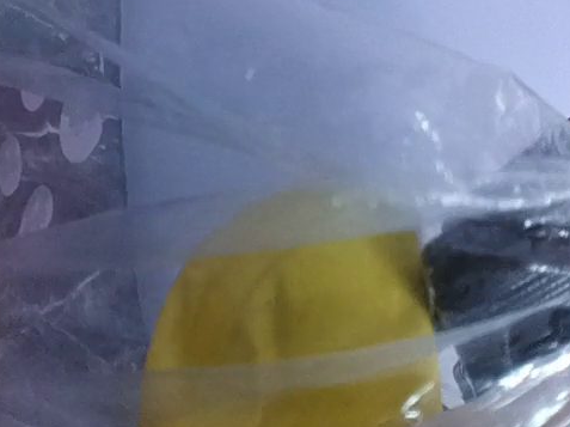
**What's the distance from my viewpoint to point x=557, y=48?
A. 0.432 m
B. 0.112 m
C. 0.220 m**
A

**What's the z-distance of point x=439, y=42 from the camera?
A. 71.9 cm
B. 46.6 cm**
B

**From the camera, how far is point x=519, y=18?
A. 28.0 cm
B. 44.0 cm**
B

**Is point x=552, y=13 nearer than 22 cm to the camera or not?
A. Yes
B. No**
B

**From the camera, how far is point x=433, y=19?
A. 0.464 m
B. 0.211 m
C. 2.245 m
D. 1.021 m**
A

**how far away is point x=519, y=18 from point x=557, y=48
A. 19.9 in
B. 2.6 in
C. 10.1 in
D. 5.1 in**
B

